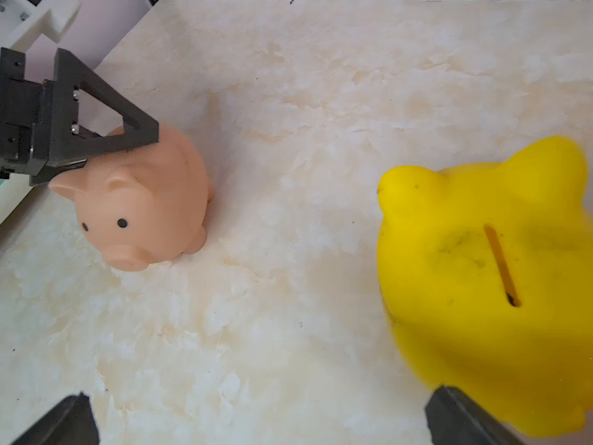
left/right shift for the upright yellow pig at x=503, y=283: right: 91mm
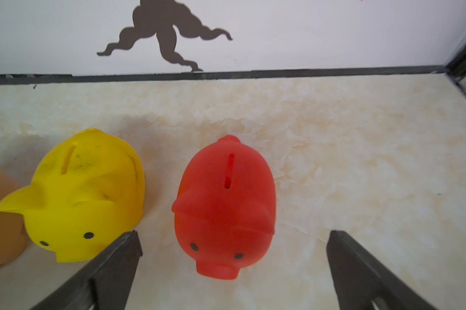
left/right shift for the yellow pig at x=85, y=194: left: 119mm
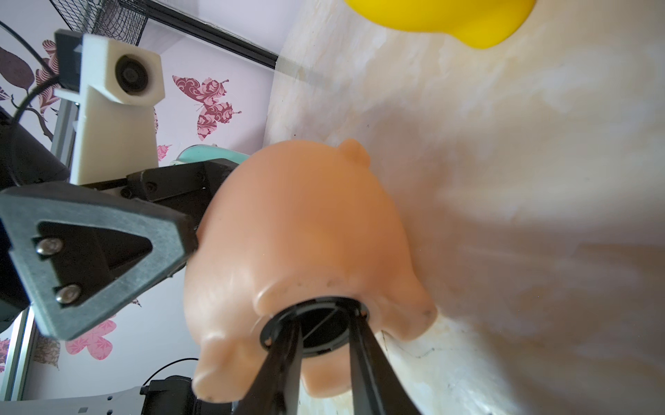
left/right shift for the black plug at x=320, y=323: left: 2mm
